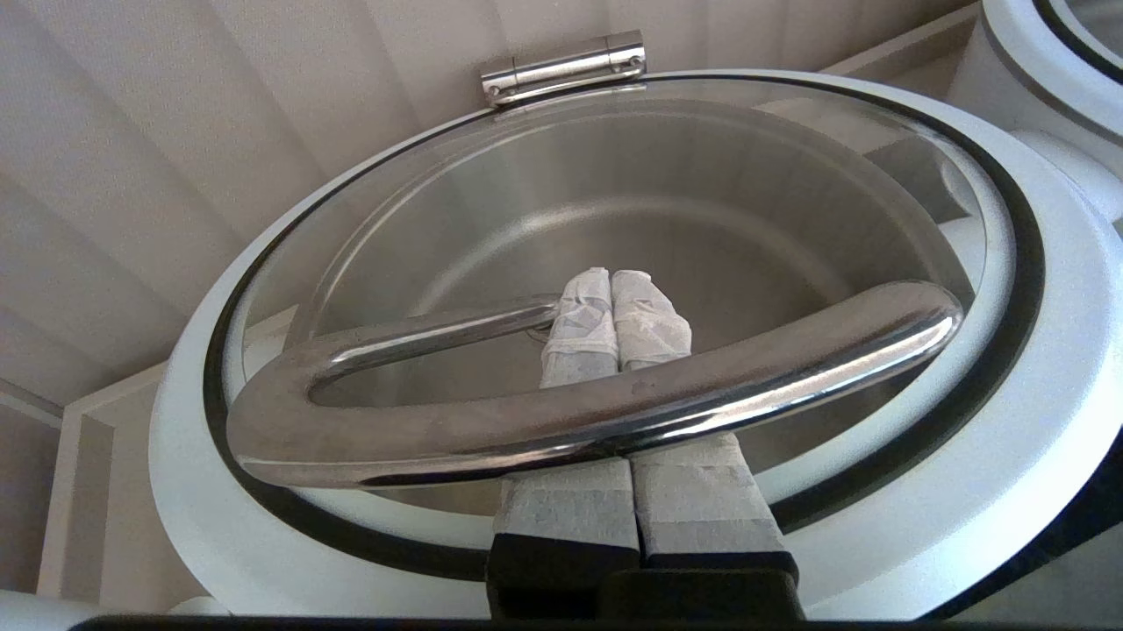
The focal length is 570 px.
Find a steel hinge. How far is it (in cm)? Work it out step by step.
Position in the image: (602, 60)
Edge pixels: (482, 85), (644, 52)
Size in pixels = sqrt((644 - 482)^2 + (85 - 52)^2) = 165 px
True size: about 11.2 cm
Depth = focal length * true size / size in pixels = 570 * 11.2 / 165 = 38.7 cm
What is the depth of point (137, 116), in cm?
33.9
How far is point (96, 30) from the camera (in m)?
0.309
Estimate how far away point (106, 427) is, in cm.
42.6
